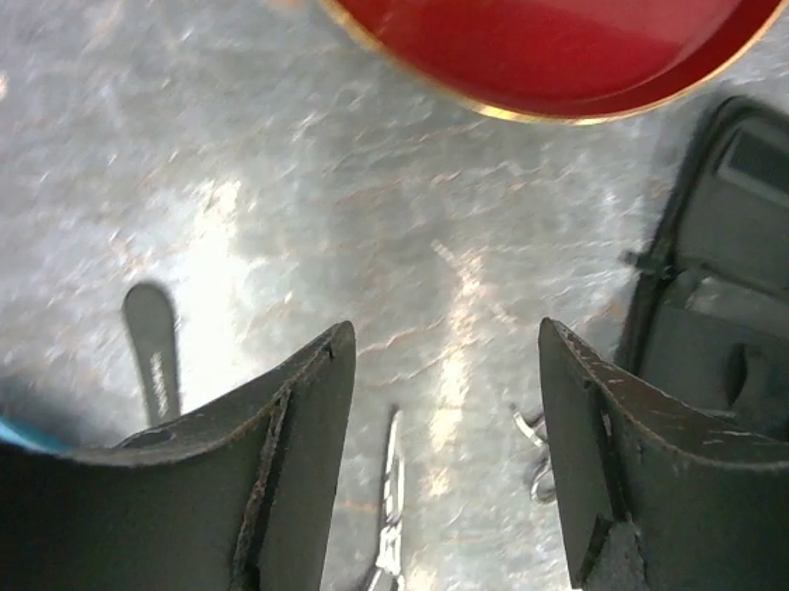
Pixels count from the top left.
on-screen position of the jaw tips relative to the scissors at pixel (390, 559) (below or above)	above
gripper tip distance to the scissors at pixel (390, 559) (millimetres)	227
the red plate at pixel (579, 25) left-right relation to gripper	right
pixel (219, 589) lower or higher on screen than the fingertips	lower
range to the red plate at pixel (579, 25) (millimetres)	280
